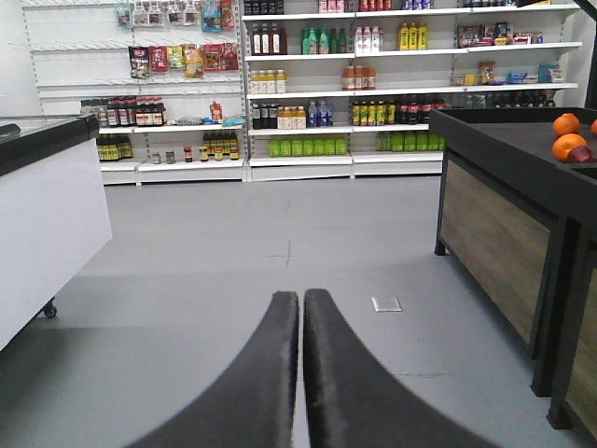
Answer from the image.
- Does the point at [193, 292] or the point at [526, 420] sit farther from the camera?
- the point at [193, 292]
- What's the camera depth reading for the point at [391, 244] in feet?
- 8.5 ft
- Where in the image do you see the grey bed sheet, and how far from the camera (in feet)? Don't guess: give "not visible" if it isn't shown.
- not visible
- Camera distance of the dark wood-panelled display stand in feet? Don't guess: give "not visible" if it isn't shown.
- 5.6 ft
